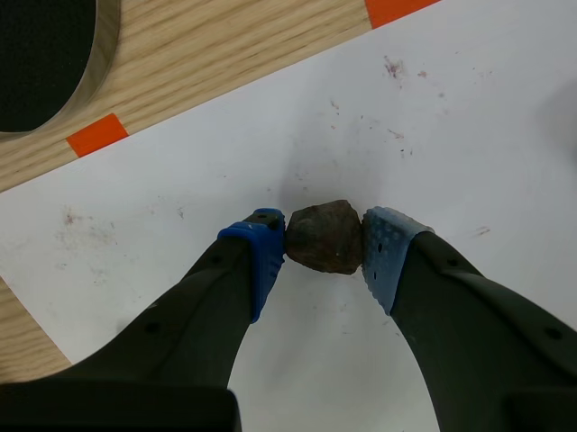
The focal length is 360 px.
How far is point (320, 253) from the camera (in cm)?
12.4
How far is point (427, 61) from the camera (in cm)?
10.2
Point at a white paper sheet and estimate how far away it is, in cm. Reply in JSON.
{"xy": [437, 117], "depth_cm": 10.8}
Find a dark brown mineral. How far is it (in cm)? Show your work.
Location: (323, 238)
Edges: (286, 237), (361, 237)
Size in pixels = 361 - 286 = 75 px
Physical size ≈ 2.7 cm
Depth = focal length * physical size / size in pixels = 360 * 2.7 / 75 = 13.0 cm
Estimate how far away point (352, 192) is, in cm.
11.9
